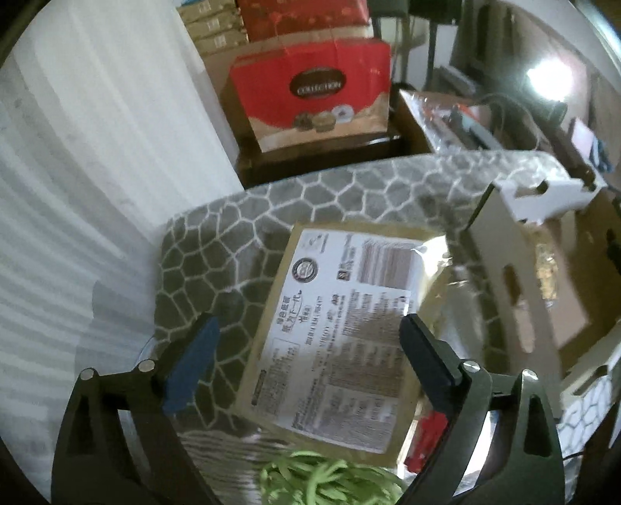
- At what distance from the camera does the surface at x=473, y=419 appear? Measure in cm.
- around 3.8 cm
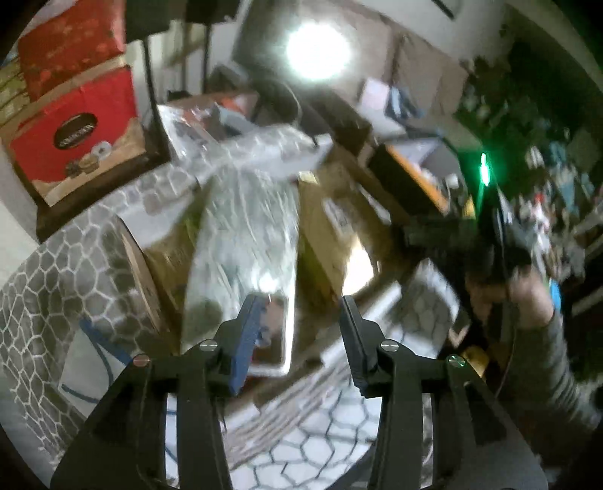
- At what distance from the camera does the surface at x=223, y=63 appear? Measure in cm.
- around 74.0 cm
